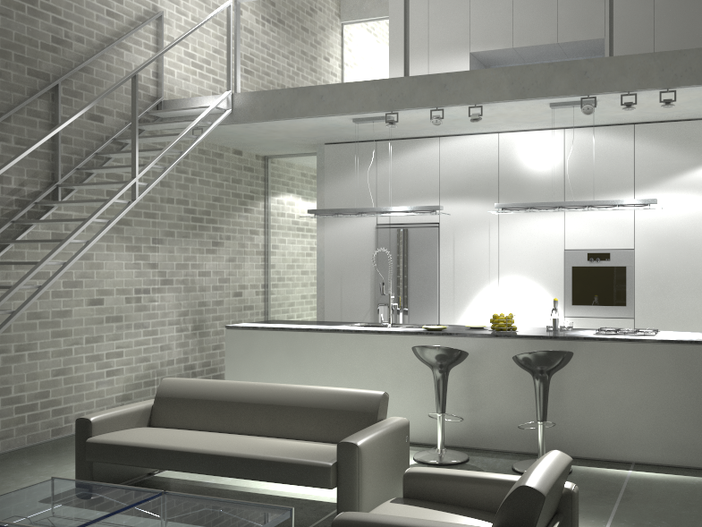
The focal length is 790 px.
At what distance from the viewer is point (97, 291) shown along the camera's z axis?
7.68 meters

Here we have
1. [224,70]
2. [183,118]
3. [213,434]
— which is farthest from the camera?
[224,70]

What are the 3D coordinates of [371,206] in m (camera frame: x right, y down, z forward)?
(0.24, -0.66, 9.11)

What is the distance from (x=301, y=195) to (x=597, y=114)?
4.09 m

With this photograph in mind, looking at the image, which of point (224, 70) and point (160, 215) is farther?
point (224, 70)

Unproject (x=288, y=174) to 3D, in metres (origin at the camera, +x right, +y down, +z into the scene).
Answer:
(-0.81, -1.14, 10.31)

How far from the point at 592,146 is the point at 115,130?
4794 mm

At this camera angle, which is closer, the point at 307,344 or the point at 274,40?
the point at 307,344

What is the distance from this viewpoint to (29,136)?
696 centimetres

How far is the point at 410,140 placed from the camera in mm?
8900

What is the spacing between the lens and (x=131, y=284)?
8.11m

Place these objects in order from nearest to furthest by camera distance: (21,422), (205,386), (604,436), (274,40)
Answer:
1. (205,386)
2. (604,436)
3. (21,422)
4. (274,40)

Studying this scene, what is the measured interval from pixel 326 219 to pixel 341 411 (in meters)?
4.36

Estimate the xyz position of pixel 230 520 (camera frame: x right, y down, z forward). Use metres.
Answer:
(-0.61, 1.29, 4.02)

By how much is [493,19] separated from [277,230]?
4.08m

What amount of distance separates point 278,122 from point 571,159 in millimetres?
3043

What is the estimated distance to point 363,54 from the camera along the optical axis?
1244 centimetres

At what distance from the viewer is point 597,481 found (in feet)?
18.3

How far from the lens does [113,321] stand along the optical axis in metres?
7.88

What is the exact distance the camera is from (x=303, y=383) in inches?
288

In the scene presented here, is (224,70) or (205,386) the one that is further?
(224,70)

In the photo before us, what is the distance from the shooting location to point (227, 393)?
18.6 feet

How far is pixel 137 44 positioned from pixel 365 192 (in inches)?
114
